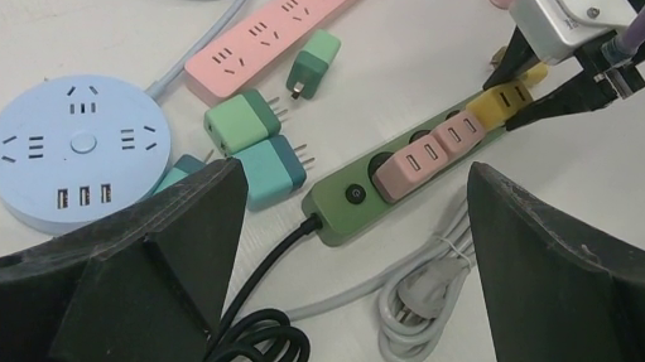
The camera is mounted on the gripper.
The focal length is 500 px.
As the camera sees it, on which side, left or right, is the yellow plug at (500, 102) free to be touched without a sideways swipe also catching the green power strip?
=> right
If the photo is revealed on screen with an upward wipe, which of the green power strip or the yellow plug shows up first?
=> the green power strip
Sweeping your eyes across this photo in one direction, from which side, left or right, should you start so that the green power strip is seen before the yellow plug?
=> left
